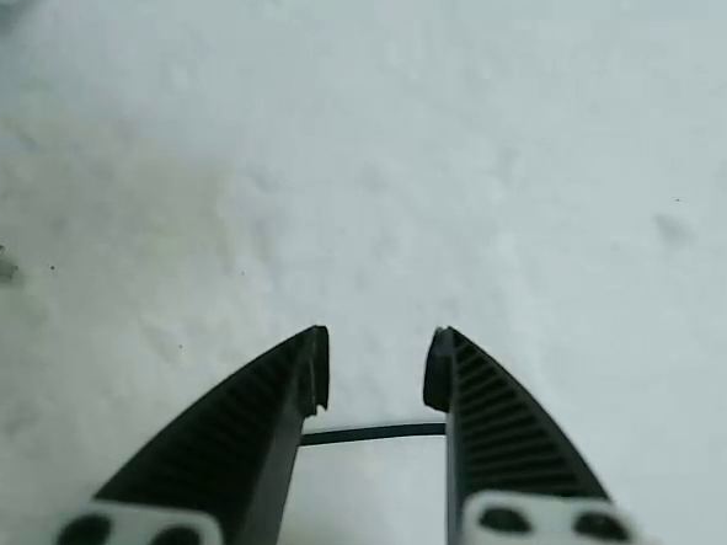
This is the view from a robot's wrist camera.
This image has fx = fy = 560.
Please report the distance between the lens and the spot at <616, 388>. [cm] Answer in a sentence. The camera sees the spot at <616, 388> at a depth of 24.2 centimeters.
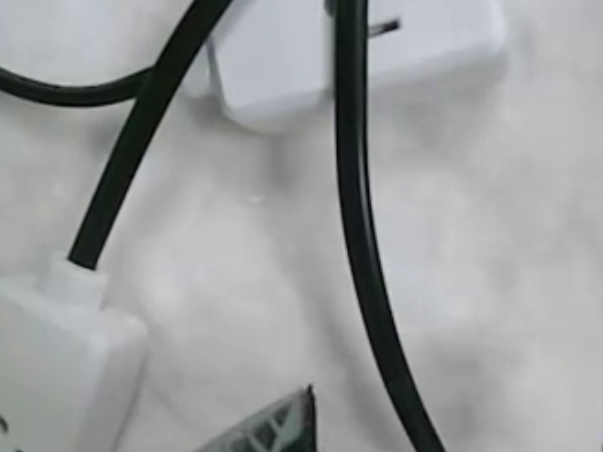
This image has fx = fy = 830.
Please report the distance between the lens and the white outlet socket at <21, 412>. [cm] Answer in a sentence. The camera sees the white outlet socket at <21, 412> at a depth of 13.4 centimeters.
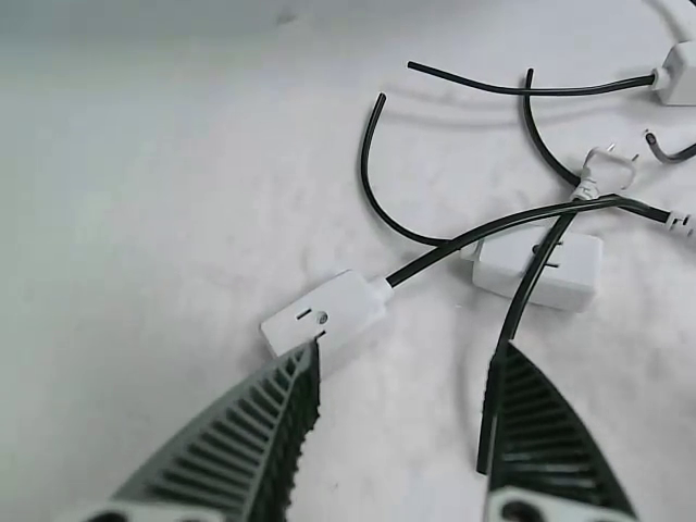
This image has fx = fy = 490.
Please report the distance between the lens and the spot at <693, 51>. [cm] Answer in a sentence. The camera sees the spot at <693, 51> at a depth of 22.7 centimeters.
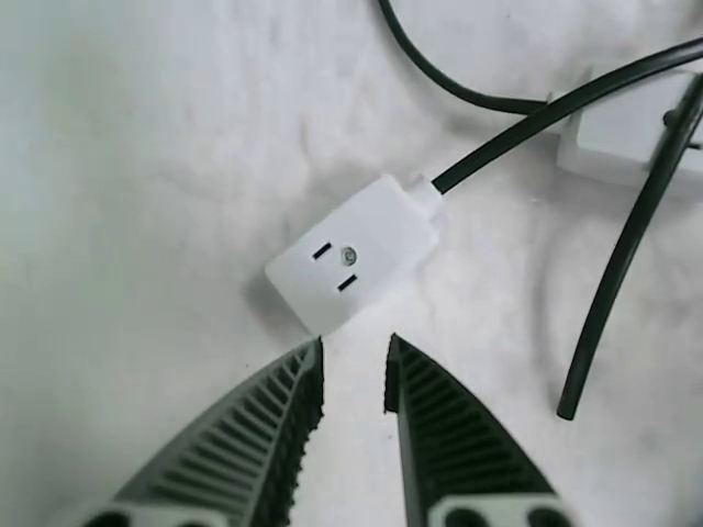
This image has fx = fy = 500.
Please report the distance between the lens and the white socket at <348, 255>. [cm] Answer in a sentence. The camera sees the white socket at <348, 255> at a depth of 13.0 centimeters.
